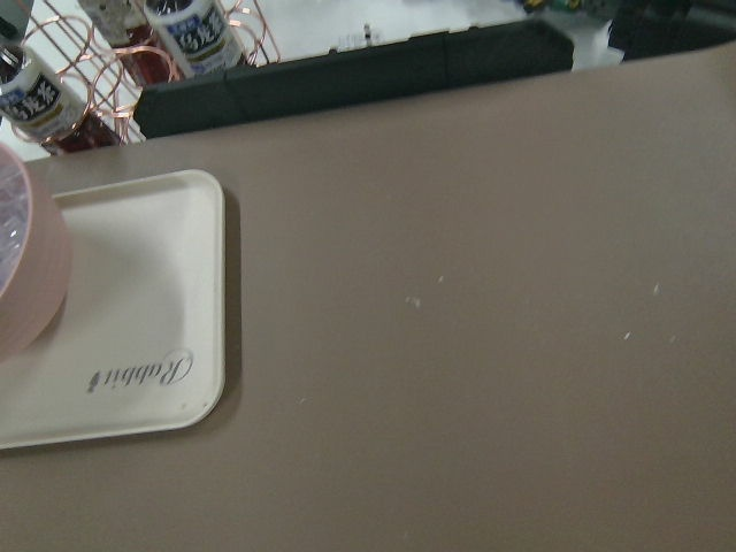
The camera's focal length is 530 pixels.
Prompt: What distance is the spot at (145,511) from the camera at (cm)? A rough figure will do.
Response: 38 cm

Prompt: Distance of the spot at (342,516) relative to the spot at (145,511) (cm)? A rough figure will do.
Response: 14 cm

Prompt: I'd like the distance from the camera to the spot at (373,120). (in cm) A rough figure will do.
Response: 47 cm

